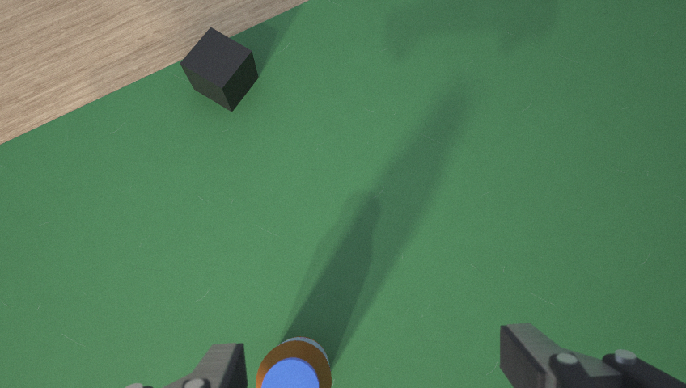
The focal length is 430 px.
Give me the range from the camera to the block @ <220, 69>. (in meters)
0.358 m
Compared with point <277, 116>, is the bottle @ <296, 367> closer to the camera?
yes
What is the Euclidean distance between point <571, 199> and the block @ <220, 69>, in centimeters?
32.4 cm
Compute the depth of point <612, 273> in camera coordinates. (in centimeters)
37.0 cm
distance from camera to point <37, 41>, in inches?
56.8 in
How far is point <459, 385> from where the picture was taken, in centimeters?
33.9 cm
